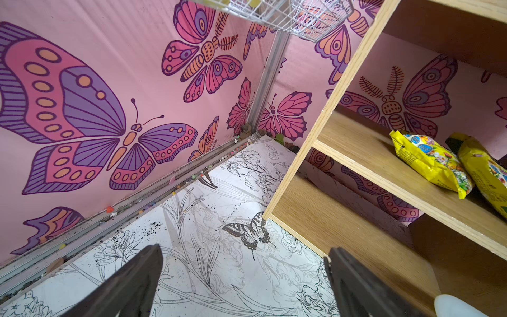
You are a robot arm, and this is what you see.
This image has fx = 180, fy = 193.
What's the left-right and up-down distance between where the gripper is pointing and the white plastic basket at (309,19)? Roughly is fine. Answer: Getting the TCP in line with the white plastic basket takes 0.08 m to the right and 0.13 m up.
Question for the scene: gripper goes 0.07 m ahead in its facing direction — is the yellow fertilizer bag at (428,157) still beyond it? Reply YES or NO. Answer: YES.
How much approach distance remains between the fingertips and the white plastic basket? Roughly is fine. Answer: In the gripper's forward direction, the gap from the tips to the white plastic basket measures 0.19 m.
how far sideways is the yellow fertilizer bag at (428,157) from the tool tip
Roughly is fine. Answer: The horizontal offset in the image from the tool tip to the yellow fertilizer bag at (428,157) is 0.25 m to the right.
